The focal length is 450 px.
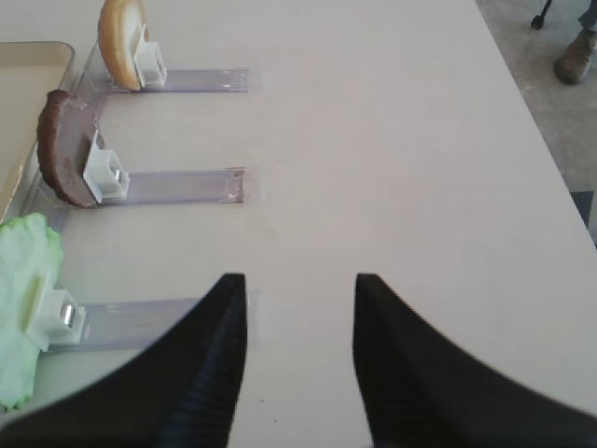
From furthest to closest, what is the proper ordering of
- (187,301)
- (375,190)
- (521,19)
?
(521,19), (375,190), (187,301)

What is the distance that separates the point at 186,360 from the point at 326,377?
25.3cm

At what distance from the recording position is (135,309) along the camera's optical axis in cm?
33.8

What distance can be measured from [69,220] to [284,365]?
8.63 inches

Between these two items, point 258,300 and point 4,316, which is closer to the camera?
point 4,316

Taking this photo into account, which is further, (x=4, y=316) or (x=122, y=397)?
(x=4, y=316)

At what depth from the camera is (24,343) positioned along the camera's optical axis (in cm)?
28.3

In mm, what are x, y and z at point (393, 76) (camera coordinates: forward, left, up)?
(499, -100, 146)

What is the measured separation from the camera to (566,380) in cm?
30.9

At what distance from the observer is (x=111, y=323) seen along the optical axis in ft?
1.090

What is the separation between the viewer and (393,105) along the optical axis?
0.471 metres

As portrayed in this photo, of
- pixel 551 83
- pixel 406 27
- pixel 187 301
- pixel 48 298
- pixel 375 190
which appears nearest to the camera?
pixel 48 298

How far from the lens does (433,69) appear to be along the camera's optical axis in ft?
1.655

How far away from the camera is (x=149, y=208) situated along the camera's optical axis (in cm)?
39.3

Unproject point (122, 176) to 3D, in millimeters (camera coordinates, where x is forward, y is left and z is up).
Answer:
(393, 153, 28)

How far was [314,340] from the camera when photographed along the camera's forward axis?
1.066 ft

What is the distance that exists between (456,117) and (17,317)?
40.7 cm

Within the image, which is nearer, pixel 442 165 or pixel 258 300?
pixel 258 300

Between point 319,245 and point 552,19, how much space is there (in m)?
2.473

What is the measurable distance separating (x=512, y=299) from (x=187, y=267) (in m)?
0.250

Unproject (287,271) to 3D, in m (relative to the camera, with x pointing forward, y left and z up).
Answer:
(0.357, 0.011, -0.048)

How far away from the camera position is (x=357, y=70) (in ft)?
1.655

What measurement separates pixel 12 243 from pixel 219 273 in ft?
0.458
